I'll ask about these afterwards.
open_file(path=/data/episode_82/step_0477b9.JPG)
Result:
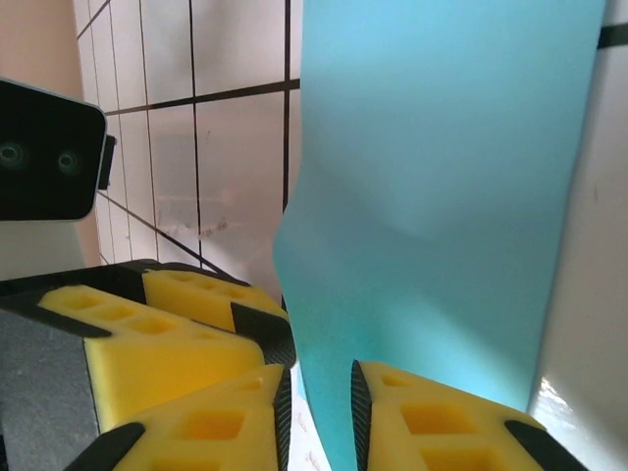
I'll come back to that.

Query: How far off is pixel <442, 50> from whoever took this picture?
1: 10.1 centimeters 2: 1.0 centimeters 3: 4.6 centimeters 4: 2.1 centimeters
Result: 1
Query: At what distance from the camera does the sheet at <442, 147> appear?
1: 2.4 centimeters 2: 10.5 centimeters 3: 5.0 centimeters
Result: 2
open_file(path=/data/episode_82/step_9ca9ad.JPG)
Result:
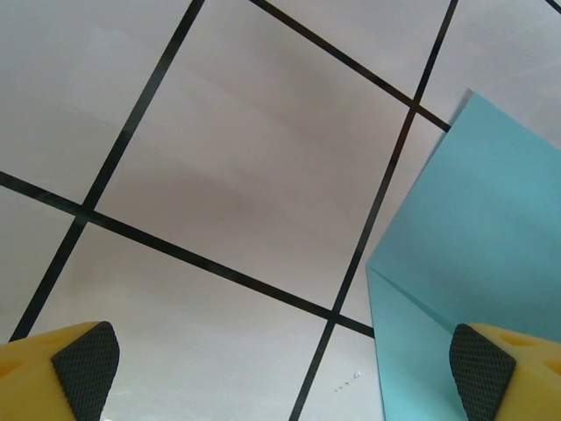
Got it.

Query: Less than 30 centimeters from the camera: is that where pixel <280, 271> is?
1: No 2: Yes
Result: 2
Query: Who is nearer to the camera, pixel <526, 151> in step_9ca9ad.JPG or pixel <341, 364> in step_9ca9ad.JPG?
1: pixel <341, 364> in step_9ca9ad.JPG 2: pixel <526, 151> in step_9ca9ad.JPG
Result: 1
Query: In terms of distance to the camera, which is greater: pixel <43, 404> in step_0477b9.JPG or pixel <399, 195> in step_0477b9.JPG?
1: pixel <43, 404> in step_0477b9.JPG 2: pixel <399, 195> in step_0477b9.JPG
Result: 2
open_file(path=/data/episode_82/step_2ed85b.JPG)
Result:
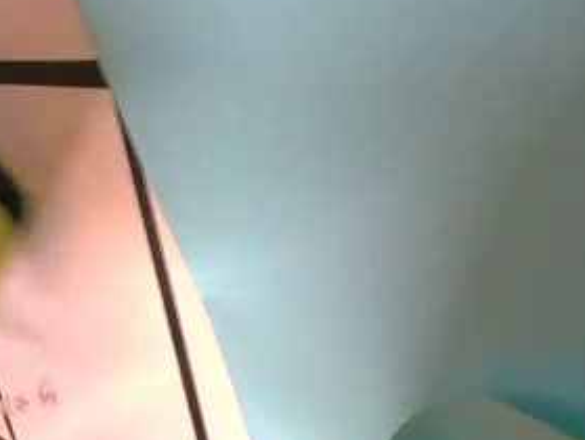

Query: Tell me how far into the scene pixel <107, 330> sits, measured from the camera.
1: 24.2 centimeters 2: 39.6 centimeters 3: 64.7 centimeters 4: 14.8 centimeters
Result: 4
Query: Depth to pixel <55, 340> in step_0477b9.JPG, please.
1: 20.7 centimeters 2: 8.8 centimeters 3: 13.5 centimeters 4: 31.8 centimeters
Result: 2
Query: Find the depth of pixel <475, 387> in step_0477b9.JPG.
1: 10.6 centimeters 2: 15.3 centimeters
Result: 1
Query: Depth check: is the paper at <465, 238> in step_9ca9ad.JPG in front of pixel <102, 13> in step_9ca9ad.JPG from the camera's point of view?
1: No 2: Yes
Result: 1
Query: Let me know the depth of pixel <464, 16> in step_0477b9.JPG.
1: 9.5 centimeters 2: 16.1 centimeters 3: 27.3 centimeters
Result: 1
